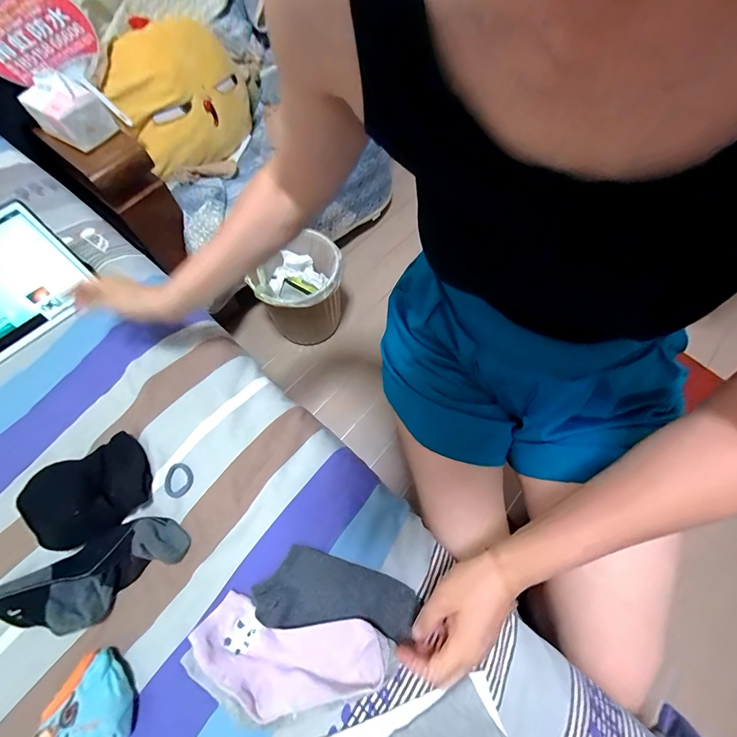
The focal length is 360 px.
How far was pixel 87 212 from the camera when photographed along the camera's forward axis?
708mm

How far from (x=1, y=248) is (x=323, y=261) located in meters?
0.66

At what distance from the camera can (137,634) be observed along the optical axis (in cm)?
41.2

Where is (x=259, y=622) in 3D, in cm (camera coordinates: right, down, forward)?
(-11.6, 27.0, 38.2)

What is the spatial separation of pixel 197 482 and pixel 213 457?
35mm

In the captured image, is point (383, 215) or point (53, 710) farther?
point (383, 215)

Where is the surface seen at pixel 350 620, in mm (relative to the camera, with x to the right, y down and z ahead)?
(-19, 265, 378)

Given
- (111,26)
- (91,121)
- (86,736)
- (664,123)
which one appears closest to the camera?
(664,123)

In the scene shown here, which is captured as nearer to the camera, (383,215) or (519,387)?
(519,387)

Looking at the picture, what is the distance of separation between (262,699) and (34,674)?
270 mm

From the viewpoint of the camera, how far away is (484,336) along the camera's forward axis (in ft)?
1.43

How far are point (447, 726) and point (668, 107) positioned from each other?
497 millimetres

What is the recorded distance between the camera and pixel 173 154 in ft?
3.03

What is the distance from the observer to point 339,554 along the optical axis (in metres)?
0.42

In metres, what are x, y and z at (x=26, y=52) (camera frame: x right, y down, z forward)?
(-0.733, -0.678, 0.771)

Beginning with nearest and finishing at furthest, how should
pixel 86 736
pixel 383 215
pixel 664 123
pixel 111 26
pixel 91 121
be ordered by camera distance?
pixel 664 123 → pixel 86 736 → pixel 91 121 → pixel 111 26 → pixel 383 215

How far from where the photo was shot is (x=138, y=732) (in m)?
0.37

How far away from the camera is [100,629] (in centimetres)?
40.8

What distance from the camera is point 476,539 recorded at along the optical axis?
44.8cm

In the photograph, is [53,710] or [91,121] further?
[91,121]

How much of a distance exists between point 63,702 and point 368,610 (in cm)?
30.9

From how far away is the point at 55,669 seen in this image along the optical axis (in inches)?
15.62

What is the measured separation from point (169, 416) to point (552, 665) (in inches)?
21.38
